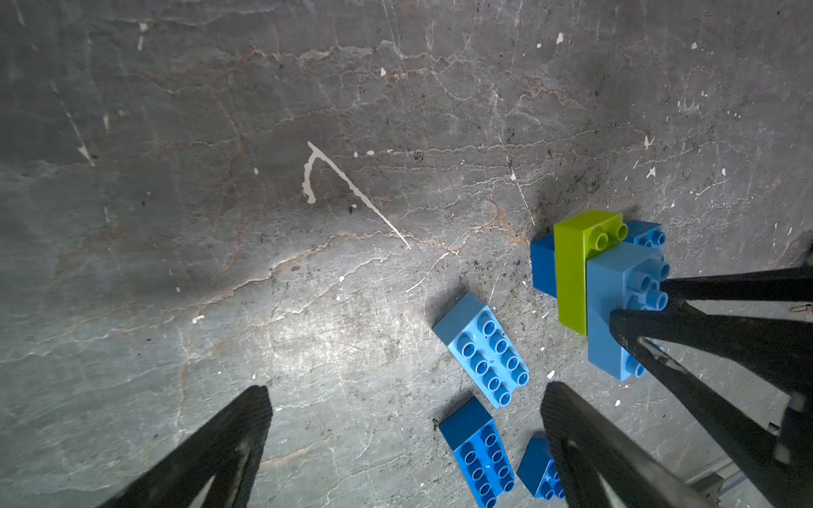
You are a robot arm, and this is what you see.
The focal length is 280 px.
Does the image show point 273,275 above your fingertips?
Yes.

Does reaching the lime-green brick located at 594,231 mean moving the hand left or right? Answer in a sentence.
Relative to the gripper, the lime-green brick located at 594,231 is on the right.

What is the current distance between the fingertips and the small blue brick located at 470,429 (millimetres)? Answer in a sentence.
Measured from the fingertips, the small blue brick located at 470,429 is 110 millimetres away.

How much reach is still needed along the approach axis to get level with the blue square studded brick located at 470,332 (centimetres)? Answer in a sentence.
Along the gripper's pointing direction, the blue square studded brick located at 470,332 lies ahead of the fingertips by 5.7 centimetres.

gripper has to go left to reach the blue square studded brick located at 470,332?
no

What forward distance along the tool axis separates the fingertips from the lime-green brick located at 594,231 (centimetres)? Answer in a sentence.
In the pointing direction, the distance still to close between the jaws and the lime-green brick located at 594,231 is 7.6 centimetres.

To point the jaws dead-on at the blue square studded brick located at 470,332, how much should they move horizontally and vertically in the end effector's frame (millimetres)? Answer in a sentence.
To line the gripper up with the blue square studded brick located at 470,332 in its own frame, it should move 36 millimetres right and 24 millimetres down.

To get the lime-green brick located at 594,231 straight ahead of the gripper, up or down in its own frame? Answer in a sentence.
In the gripper frame, pointing straight at the lime-green brick located at 594,231 requires the gripper to move up.

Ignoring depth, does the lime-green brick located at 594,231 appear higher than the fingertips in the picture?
Yes.

